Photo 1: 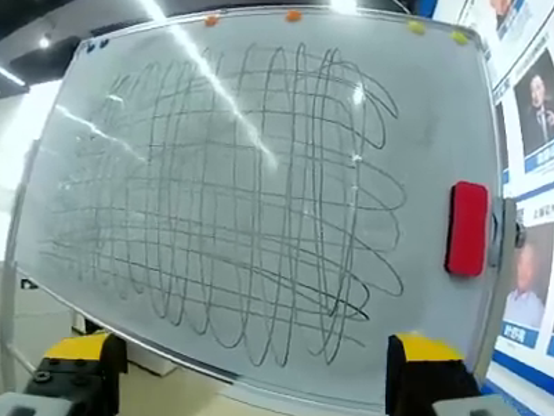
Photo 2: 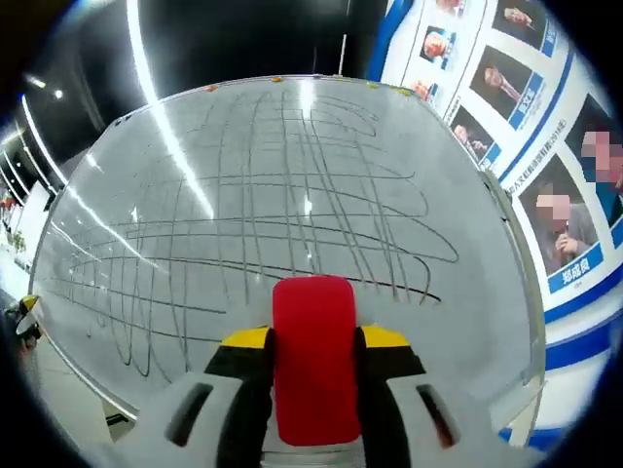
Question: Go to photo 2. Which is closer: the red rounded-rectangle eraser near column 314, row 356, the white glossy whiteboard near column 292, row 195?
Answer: the red rounded-rectangle eraser

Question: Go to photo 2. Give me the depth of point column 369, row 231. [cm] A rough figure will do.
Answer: 17 centimetres

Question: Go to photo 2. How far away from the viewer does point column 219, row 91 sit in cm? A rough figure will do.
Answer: 32 centimetres

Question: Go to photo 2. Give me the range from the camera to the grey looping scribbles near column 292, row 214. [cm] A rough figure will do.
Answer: 17 centimetres

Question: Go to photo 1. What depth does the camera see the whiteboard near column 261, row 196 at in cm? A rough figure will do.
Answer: 37 centimetres

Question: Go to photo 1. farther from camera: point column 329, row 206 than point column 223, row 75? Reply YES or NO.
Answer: NO

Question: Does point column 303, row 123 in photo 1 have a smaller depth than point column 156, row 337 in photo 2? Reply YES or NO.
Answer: NO

